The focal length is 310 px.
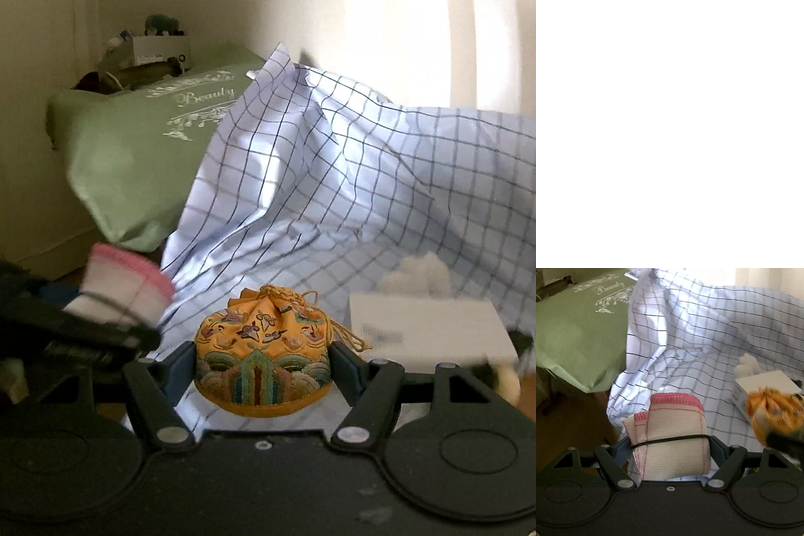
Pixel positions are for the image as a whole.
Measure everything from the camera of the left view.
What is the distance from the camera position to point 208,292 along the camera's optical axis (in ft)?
1.363

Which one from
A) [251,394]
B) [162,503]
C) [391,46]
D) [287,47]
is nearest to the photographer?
[162,503]

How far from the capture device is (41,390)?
0.062m

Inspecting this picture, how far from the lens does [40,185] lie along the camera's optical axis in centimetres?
91.1

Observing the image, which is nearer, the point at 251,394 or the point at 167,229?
the point at 251,394

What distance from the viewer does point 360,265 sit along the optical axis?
0.440 m

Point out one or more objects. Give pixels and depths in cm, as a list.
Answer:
- orange embroidered drawstring pouch (261, 354): 10.8 cm

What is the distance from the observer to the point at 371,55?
450 mm

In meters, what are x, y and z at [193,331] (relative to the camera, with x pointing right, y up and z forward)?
(-0.090, -0.077, 0.361)

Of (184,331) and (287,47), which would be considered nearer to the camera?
(184,331)

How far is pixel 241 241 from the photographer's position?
448mm

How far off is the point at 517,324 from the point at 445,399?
0.392m

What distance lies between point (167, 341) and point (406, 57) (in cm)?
59.3

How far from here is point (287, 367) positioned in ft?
0.354

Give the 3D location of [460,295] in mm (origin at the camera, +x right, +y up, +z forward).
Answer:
(273, -38, 375)

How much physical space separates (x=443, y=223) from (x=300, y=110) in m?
0.307

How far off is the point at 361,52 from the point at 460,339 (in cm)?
52.1

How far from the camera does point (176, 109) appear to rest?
0.411 m
